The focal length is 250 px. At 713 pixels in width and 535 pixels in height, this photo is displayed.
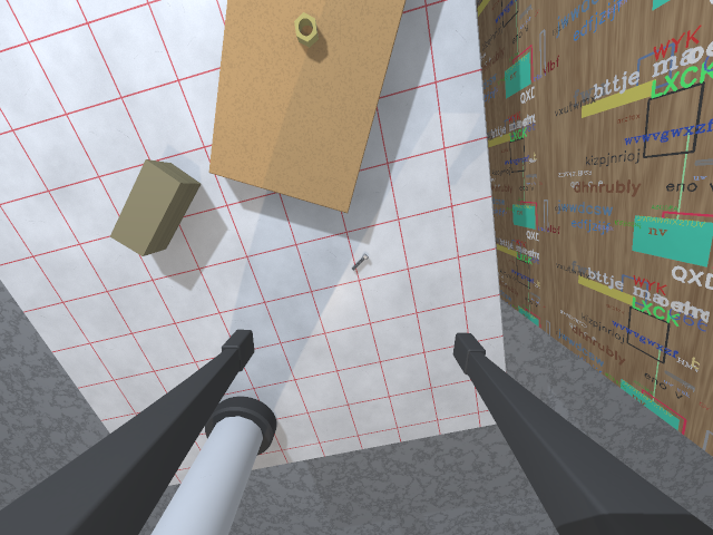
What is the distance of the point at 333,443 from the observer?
0.36 meters

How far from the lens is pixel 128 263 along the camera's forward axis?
11.05 inches

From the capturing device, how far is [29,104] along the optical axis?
0.769ft

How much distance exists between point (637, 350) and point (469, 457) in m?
1.30

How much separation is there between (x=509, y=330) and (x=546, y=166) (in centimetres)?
84.9

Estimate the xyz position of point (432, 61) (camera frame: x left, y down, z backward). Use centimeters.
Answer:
(-6.9, -18.6, -22.7)

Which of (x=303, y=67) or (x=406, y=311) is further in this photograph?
(x=406, y=311)

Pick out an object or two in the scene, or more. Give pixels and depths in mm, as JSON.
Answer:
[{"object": "box", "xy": [301, 95], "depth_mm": 212}, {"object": "block", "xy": [155, 207], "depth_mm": 232}, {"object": "nut", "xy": [301, 23], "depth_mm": 193}, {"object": "bolt", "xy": [361, 260], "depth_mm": 276}]

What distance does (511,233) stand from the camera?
0.55 metres

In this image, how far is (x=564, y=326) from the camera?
45.9 cm

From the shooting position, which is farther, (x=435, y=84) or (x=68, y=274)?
(x=68, y=274)

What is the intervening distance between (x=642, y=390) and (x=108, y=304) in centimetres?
69.2

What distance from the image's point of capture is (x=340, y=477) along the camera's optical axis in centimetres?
131.6

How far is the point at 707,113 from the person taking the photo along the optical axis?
8.62 inches

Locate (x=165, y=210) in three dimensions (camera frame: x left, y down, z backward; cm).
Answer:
(17.7, -5.3, -23.2)

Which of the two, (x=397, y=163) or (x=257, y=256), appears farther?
(x=257, y=256)

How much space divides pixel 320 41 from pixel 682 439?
2.23m

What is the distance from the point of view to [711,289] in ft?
0.80
